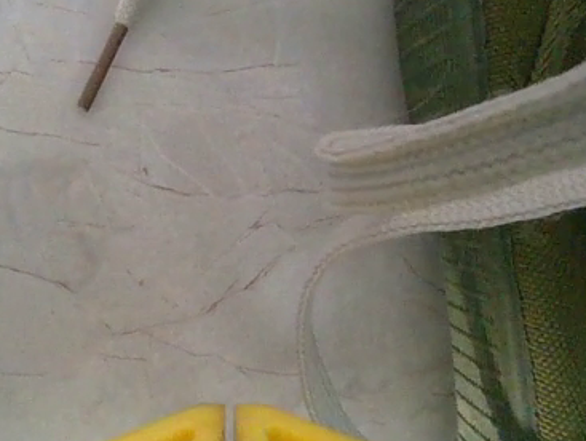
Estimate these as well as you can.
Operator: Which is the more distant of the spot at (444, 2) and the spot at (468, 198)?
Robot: The spot at (444, 2)
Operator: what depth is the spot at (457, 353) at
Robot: 13.3 cm
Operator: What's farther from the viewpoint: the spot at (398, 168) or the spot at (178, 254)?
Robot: The spot at (178, 254)
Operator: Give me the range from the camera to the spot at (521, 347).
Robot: 11.2 cm
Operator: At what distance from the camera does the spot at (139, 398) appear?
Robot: 11.9 cm
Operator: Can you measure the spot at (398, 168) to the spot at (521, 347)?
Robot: 4.0 cm
